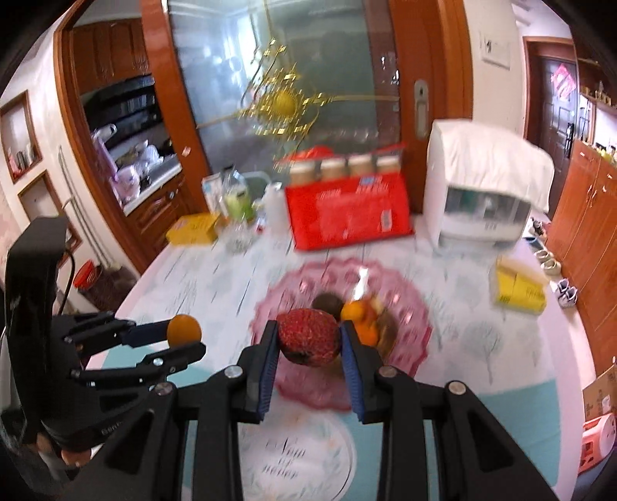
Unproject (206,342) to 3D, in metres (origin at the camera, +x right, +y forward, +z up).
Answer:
(-0.201, 0.414, -0.152)

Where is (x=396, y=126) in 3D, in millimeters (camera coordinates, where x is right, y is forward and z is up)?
(225, 501, 359)

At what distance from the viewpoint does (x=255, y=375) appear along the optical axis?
0.080 meters

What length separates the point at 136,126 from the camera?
1.436m

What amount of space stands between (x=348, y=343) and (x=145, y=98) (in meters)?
2.645

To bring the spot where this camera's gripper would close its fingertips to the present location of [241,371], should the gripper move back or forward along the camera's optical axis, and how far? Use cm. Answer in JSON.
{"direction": "back", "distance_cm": 5.0}

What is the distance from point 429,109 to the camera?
1.408 ft

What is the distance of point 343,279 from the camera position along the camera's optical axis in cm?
43.5

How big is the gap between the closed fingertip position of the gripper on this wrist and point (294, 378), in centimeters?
22.0

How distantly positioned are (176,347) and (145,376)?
0.126 ft

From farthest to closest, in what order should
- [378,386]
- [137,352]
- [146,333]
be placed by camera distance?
[137,352] → [146,333] → [378,386]

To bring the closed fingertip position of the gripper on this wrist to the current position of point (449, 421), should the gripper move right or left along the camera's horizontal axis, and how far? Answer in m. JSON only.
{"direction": "right", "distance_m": 0.045}

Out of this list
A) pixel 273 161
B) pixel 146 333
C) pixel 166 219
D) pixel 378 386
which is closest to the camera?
pixel 378 386

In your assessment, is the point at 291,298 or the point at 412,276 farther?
the point at 412,276

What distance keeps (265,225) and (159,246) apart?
1.176 meters

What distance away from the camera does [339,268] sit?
43.6 cm

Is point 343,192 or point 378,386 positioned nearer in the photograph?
point 378,386

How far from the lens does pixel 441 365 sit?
317mm

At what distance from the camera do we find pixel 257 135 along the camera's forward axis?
1.979 feet

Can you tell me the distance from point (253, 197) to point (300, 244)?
253 mm

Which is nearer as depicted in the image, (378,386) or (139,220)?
(378,386)

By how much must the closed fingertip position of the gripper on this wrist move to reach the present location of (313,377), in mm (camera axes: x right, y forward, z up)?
(5, 196, -131)

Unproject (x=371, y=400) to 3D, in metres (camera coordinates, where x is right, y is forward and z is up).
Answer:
(0.021, 0.068, -0.046)

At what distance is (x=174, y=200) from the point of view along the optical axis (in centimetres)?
150.6

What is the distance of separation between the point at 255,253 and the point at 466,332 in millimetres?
515

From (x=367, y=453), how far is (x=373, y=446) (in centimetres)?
1.3

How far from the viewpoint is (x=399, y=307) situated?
0.370 m
